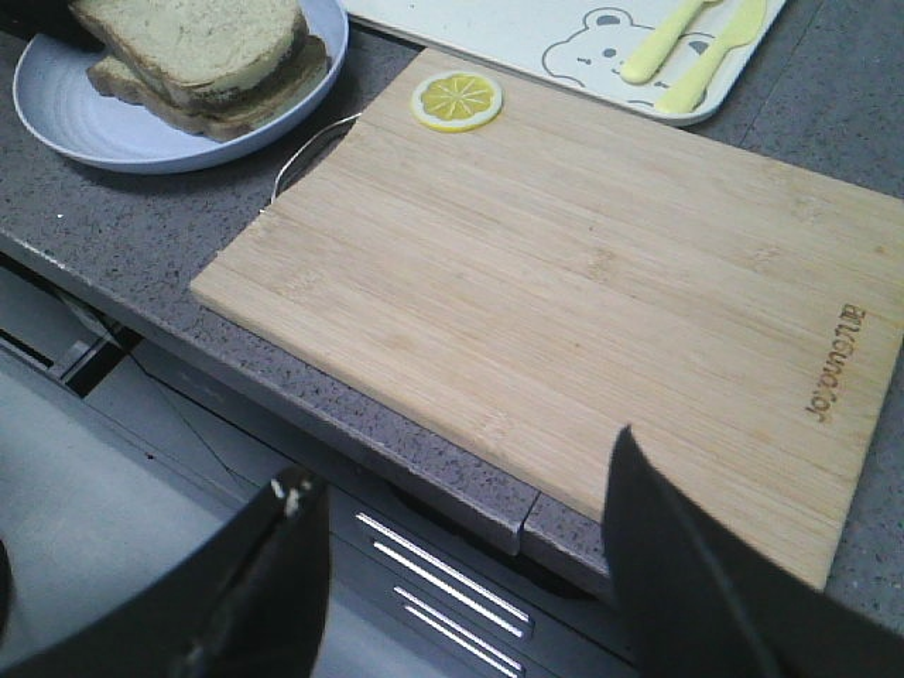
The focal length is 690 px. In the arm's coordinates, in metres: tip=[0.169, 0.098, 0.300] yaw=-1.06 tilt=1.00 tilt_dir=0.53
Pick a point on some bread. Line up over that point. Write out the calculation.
Bread: at (202, 52)
Spot straight below the gripper: below the picture
Offset right in the picture ~ -0.157 m
Offset up in the picture ~ 0.345 m
Picture right, in the arm's axes = (cos(yaw), sin(yaw)) = (cos(-1.06), sin(-1.06)) = (0.489, -0.872)
Picture up, in the arm's axes = (-sin(yaw), cos(yaw)) = (0.872, 0.489)
Move = offset right * picture right + offset up * picture up = -0.157 * (0.489, -0.872) + 0.345 * (0.872, 0.489) = (0.224, 0.306) m
New position = tip + move = (0.169, 0.098) + (0.224, 0.306) = (0.393, 0.404) m
Length of the move = sqrt(0.224**2 + 0.306**2) = 0.379 m
Lined up already (within 0.02 m)? 0.379 >= 0.02, so no
